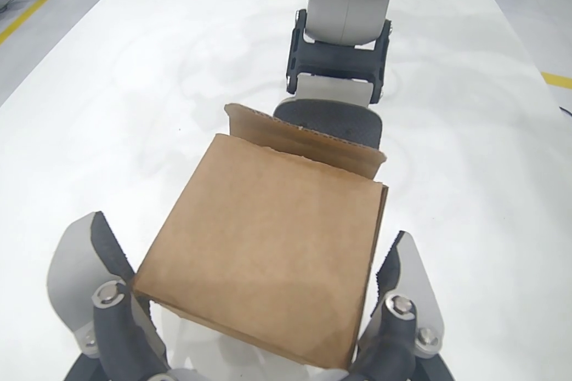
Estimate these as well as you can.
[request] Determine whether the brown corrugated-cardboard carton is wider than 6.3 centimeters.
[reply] Yep
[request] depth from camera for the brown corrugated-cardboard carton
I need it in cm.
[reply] 10 centimeters
